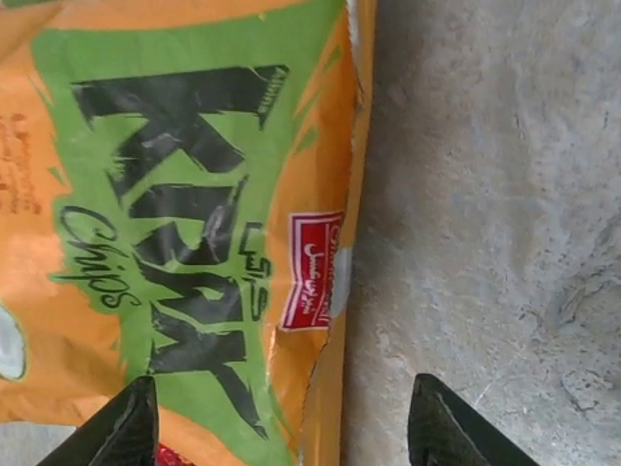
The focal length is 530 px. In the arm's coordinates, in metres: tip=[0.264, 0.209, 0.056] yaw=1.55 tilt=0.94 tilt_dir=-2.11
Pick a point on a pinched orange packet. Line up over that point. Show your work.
Pinched orange packet: pixel (122, 192)
Spot straight below the gripper: (439, 350)
Gap right in the image ≈ -0.058 m
Gap up in the image ≈ 0.039 m
Image right, in the arm's axes = (cos(yaw), sin(yaw)) = (cos(1.55), sin(1.55)) = (0.021, 1.000)
Image up, in the arm's axes = (-sin(yaw), cos(yaw)) = (-1.000, 0.021)
Move = gap right · image right + gap up · image up = -0.058 · (0.021, 1.000) + 0.039 · (-1.000, 0.021) = (-0.040, -0.057) m
Goal = tip + move = (0.264, 0.209) + (-0.040, -0.057) = (0.224, 0.152) m
Distance to move = √((-0.040)² + (-0.057)²) = 0.070 m
Lined up already (within 0.02 m)? 0.070 ≥ 0.02, so no
